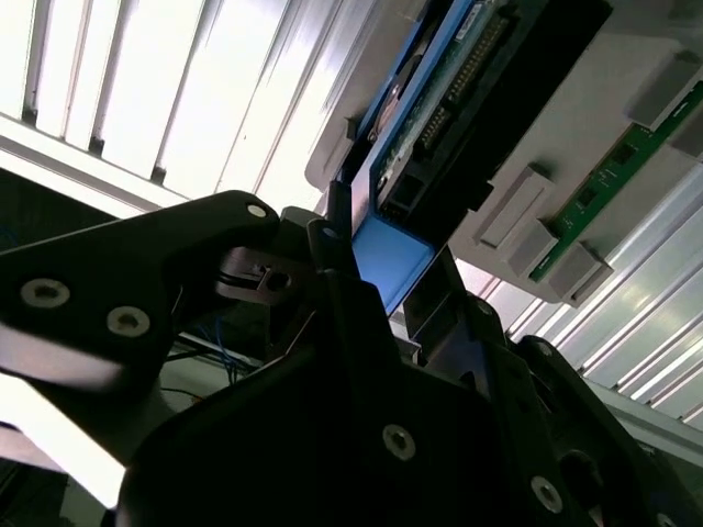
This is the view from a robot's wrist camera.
the disk located at 441,121 camera depth (mm): 108
pixel 655,388 compared to pixel 20,158, nearer: pixel 20,158
pixel 35,324 depth (from camera) (mm): 59
pixel 659,424 camera range (mm): 388
pixel 142,89 distance from lens (mm): 250
line length the disk located at 441,121 to pixel 659,424 (mm): 422
depth at pixel 587,129 (mm): 250
distance camera to pixel 643,108 (mm): 237
